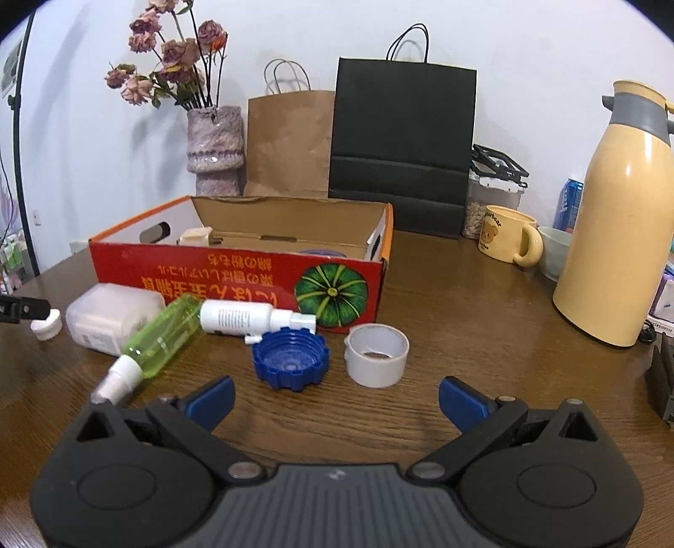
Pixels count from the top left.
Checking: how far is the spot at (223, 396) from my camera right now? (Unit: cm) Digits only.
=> 11.5
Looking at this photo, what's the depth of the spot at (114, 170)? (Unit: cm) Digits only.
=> 77.4
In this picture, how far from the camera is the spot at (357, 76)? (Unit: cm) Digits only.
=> 45.6
